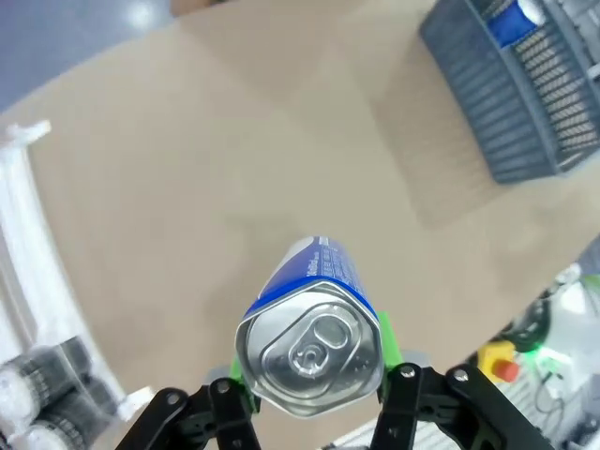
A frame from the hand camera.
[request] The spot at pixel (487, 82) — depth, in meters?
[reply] about 0.365 meters
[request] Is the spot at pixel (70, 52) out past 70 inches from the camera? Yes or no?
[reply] no
